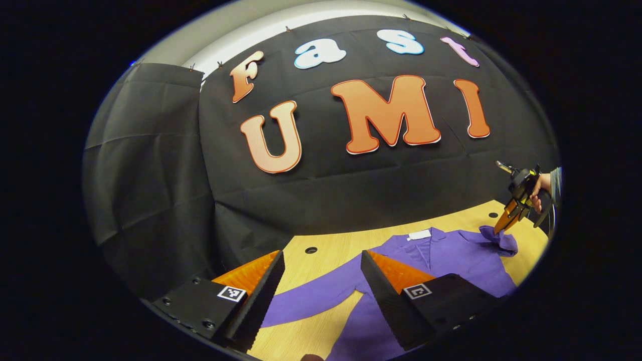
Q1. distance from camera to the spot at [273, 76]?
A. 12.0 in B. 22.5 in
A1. B

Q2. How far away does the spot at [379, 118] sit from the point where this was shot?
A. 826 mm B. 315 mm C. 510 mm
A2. C

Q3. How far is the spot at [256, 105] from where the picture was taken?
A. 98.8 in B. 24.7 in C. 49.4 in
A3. B

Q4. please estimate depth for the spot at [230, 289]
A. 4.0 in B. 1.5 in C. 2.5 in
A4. C

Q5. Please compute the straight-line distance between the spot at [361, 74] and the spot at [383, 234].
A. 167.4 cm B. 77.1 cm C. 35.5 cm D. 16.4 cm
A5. B

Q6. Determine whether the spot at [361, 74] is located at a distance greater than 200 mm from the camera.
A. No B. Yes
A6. B

